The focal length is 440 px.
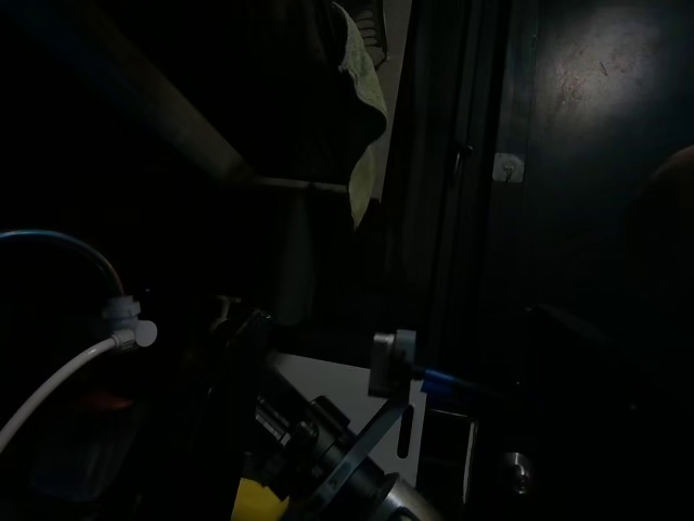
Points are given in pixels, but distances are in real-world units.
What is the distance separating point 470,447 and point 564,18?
0.823 m

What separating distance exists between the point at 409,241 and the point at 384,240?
4.9 centimetres

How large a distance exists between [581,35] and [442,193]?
0.403 meters

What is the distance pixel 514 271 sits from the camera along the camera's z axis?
2.588 feet

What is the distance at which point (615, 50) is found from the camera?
2.724ft

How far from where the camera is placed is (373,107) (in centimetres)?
41.7

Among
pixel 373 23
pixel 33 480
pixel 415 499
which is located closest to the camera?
pixel 415 499

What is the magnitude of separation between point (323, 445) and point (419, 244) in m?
0.613

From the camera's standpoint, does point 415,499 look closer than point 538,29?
Yes

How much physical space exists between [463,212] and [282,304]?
38.5 centimetres

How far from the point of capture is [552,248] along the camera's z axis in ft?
2.574

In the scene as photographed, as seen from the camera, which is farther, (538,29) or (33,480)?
(538,29)

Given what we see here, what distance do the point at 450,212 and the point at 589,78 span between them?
0.361 metres

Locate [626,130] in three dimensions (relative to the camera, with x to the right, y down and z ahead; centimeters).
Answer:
(49.8, -23.7, 80.1)

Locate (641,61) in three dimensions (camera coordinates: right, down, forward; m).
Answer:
(0.538, -0.373, 0.821)

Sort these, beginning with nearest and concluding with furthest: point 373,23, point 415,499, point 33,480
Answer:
1. point 415,499
2. point 33,480
3. point 373,23

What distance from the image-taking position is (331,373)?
79.3 centimetres

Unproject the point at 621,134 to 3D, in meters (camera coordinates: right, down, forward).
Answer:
(0.490, -0.231, 0.801)

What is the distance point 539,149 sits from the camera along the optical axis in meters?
0.816

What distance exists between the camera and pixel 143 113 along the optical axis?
0.583 metres

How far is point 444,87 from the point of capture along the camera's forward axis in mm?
884

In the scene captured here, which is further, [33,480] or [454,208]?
[454,208]

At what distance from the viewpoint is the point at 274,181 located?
0.843m
